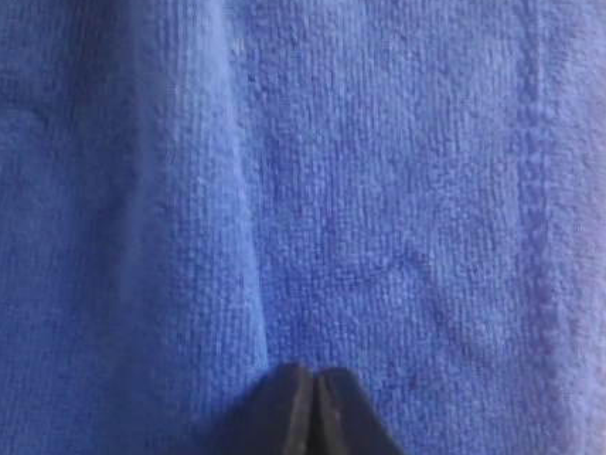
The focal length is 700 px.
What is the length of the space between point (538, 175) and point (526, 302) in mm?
24

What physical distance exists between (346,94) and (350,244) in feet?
0.088

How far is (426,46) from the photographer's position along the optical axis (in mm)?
129

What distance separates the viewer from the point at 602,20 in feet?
0.439

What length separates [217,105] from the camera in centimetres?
11.2

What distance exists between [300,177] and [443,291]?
0.110 ft

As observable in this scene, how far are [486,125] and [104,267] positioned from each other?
2.88 inches

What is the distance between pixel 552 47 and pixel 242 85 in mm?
59

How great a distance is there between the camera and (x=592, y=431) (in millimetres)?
134

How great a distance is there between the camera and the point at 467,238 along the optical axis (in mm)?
128

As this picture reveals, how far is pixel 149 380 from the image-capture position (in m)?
0.112

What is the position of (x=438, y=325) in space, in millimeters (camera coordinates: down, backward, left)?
(18, -129, -25)

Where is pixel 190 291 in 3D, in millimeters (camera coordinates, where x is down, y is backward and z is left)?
(10, -109, 18)

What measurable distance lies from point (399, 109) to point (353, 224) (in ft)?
0.074

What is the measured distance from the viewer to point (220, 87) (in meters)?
0.114

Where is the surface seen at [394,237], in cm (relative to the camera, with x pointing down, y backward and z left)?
(0.2, -12.6, -1.7)

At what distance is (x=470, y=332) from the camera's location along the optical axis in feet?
0.425

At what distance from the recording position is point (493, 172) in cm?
12.9
